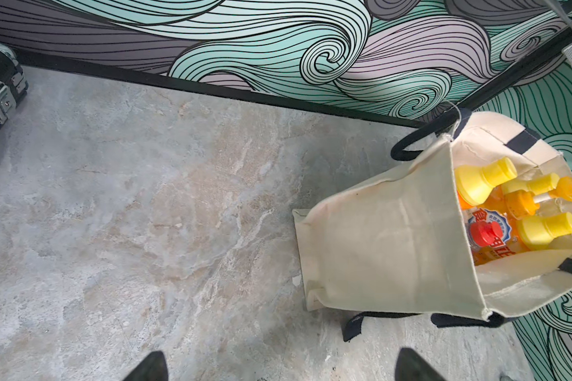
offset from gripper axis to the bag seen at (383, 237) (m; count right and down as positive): (0.110, 0.071)
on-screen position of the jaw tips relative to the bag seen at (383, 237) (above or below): below
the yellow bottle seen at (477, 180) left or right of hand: right
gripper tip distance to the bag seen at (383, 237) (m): 0.223
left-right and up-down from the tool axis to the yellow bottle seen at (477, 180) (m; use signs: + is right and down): (0.257, 0.045)
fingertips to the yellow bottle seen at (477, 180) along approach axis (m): 0.266
